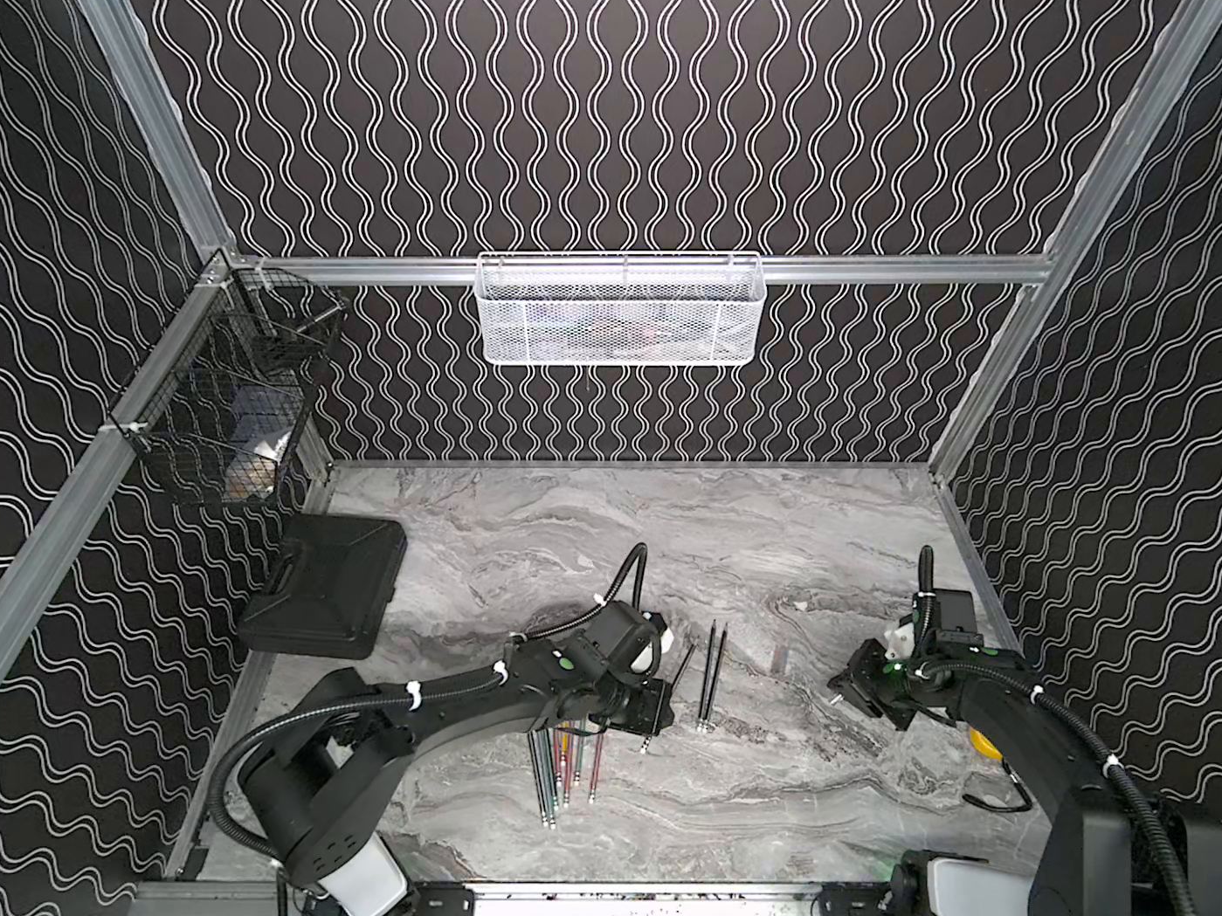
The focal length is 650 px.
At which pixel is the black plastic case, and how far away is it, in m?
(336, 574), 1.005 m
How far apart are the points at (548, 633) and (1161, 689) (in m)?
0.721
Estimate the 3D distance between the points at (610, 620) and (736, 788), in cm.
34.4
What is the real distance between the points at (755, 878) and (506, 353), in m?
0.758
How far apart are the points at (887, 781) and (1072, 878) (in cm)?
45.1
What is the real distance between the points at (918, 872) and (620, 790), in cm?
35.4
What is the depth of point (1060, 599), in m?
0.942
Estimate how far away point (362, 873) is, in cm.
57.1
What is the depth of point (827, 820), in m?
0.837
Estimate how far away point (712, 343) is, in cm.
91.4
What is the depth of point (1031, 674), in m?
0.612
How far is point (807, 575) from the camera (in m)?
1.081
